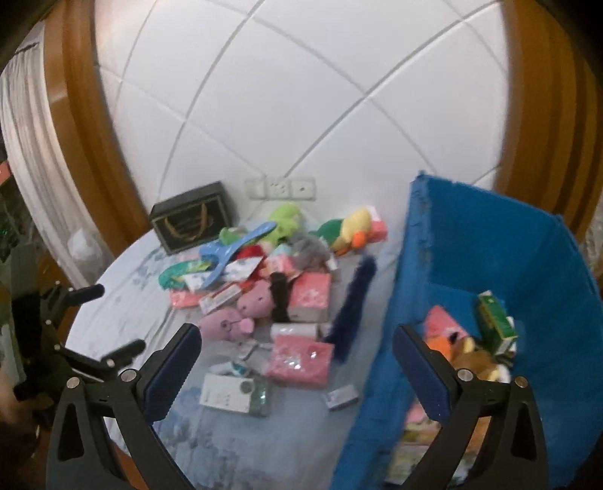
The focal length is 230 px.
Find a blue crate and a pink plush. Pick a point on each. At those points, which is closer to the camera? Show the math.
Blue crate: at (470, 240), depth: about 44.5 cm
Pink plush: at (256, 303), depth: about 51.2 cm
Depths: 44.5 < 51.2
Answer: blue crate
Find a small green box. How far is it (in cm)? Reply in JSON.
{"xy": [490, 317], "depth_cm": 38.5}
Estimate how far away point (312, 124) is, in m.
0.600
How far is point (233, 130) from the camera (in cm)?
66.1
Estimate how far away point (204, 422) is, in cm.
37.7
